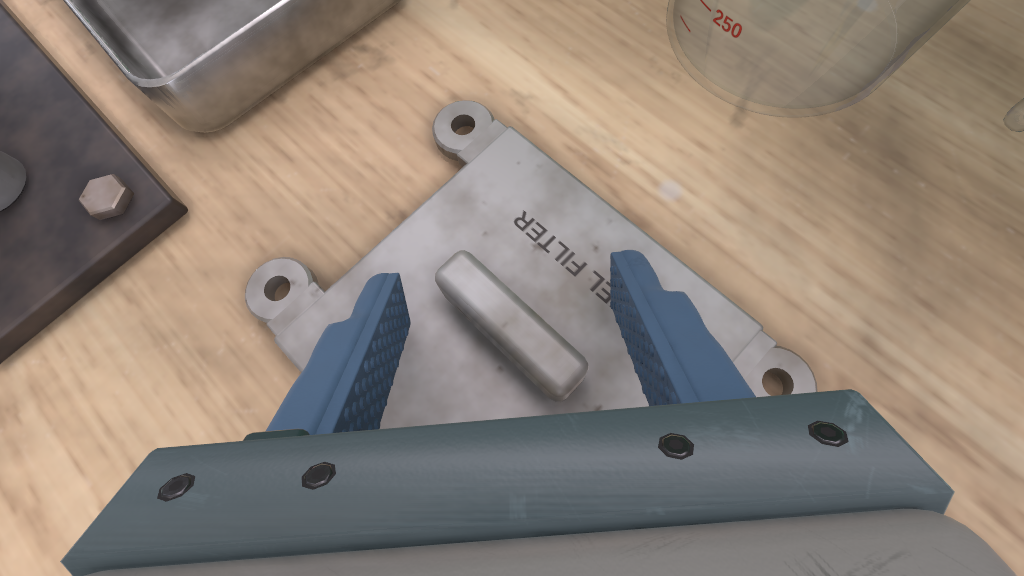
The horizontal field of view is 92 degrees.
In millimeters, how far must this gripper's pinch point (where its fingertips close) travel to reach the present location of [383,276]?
40

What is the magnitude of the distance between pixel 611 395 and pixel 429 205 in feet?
0.33

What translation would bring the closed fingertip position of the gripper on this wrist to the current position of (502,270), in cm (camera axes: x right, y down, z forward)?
(-0.2, -0.7, 2.4)

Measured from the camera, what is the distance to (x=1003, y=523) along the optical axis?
159 millimetres

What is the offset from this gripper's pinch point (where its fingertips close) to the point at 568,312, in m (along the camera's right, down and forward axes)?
(0.022, 0.009, 0.017)

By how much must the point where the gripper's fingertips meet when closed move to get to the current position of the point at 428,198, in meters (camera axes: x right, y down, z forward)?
(-0.032, -0.036, 0.037)

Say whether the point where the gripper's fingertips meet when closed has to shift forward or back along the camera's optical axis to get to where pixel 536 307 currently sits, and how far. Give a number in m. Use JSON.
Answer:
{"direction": "forward", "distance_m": 0.019}

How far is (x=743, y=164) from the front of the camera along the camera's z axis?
0.672ft

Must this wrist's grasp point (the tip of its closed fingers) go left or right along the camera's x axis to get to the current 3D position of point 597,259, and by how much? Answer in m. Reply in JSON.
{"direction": "right", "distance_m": 0.034}

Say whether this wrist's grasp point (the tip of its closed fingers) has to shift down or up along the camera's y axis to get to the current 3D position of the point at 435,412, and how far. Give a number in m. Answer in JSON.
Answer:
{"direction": "down", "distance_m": 0.043}

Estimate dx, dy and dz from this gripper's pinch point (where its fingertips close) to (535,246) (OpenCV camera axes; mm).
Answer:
(11, -16, 26)

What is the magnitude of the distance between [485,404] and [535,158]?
10.0 cm

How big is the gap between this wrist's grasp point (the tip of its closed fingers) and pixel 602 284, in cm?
4.0

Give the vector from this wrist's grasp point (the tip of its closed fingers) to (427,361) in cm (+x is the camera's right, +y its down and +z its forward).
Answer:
(-2.9, 2.6, 1.5)

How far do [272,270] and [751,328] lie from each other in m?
0.18

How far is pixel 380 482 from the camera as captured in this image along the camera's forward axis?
2.69 inches

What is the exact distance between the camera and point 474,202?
198mm

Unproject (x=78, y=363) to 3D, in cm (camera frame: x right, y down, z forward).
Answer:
(-17.0, 3.0, 19.5)

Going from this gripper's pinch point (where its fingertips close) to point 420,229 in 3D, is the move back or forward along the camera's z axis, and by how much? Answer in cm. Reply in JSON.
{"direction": "forward", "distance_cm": 3.2}

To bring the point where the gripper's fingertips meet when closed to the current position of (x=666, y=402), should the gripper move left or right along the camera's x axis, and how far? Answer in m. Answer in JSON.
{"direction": "right", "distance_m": 0.035}
